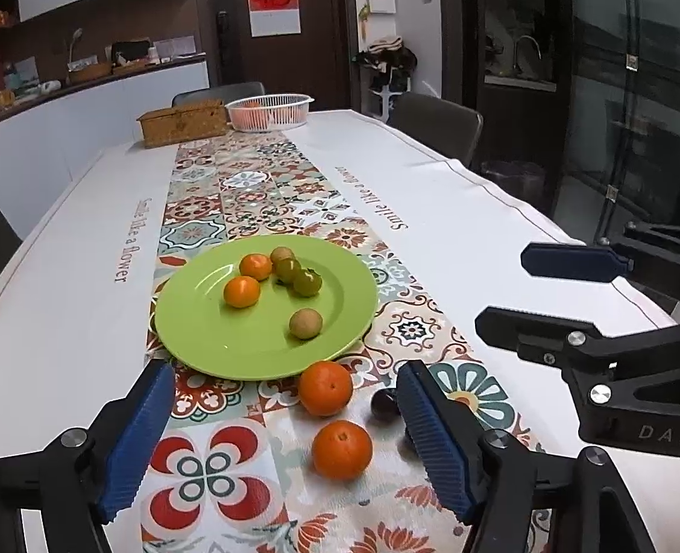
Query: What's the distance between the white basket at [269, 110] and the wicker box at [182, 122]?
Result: 25.4 cm
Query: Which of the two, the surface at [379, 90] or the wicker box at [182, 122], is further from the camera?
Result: The surface at [379, 90]
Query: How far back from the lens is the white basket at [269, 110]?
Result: 93.1 cm
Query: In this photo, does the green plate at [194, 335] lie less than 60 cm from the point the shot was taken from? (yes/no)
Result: Yes
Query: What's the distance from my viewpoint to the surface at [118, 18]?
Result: 144.0 cm
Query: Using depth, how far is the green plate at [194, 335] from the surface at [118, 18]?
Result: 218.2 cm
